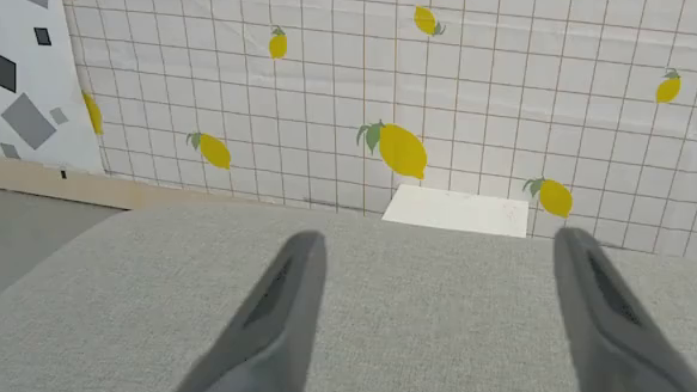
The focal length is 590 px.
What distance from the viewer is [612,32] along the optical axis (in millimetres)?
764

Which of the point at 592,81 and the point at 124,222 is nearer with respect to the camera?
the point at 124,222

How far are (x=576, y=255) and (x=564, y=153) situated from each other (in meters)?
0.819

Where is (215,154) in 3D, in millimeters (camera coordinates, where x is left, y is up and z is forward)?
(225, 71, 1040)

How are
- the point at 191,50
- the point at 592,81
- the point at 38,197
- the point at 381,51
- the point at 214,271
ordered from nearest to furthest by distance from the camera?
the point at 214,271
the point at 592,81
the point at 381,51
the point at 191,50
the point at 38,197

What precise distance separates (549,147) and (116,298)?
2.201ft

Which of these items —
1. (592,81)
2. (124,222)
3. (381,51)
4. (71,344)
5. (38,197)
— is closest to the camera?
(71,344)

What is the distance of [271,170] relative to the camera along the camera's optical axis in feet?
3.362

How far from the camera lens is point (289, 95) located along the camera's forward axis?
94.9 cm

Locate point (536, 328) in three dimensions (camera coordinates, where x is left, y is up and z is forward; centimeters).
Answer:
(-10.7, -7.6, 32.5)

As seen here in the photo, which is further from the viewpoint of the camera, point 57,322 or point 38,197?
point 38,197

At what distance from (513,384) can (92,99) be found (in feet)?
3.182

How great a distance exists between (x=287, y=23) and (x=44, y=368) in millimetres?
673

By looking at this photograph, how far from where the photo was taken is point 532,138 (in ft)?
2.832

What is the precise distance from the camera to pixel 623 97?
0.796 meters

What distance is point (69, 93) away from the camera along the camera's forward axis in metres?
1.065

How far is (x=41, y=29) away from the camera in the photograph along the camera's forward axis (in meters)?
1.022

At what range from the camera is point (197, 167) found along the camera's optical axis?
106.6 centimetres

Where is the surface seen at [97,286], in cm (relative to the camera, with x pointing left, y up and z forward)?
(16.1, -5.8, 39.5)

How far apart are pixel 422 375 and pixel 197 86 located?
79.7 cm

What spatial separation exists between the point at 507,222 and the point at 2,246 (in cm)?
84.0

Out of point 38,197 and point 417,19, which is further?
point 38,197

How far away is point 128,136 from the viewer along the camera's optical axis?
1.076 metres
